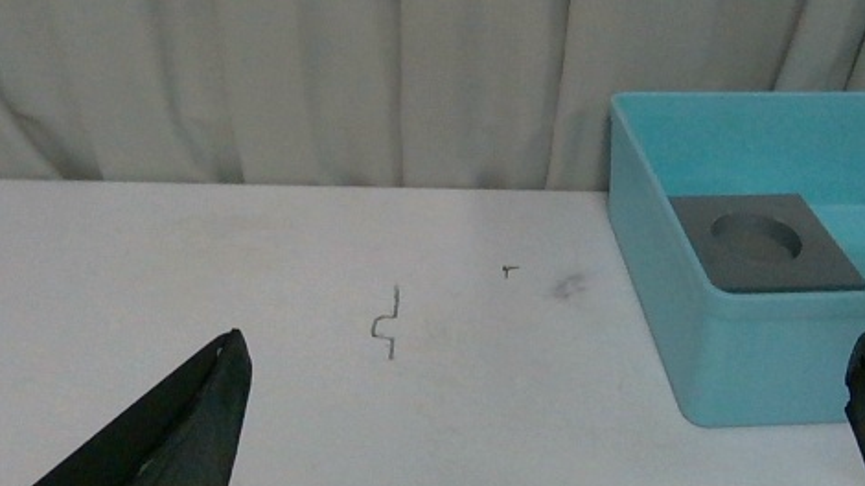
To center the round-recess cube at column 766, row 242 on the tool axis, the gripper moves 0.17 m right and 0.18 m down.
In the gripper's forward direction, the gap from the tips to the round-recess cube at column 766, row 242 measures 0.28 m.
